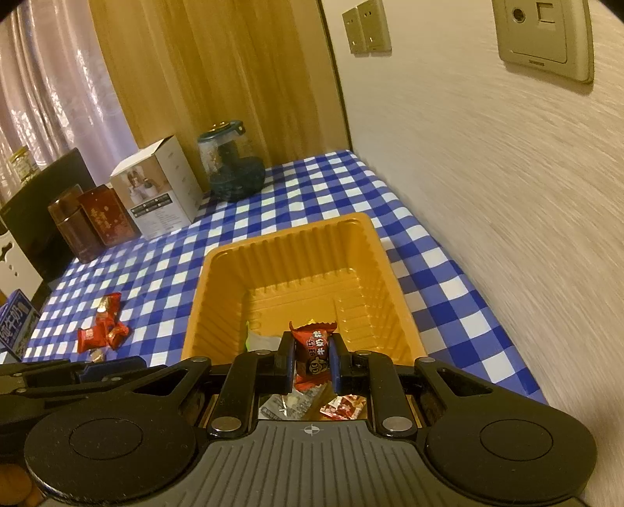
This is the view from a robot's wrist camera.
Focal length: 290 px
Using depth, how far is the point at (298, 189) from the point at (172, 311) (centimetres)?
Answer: 34.3
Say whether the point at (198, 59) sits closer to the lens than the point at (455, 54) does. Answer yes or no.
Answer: No
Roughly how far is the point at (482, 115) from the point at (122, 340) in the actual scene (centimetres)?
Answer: 54.5
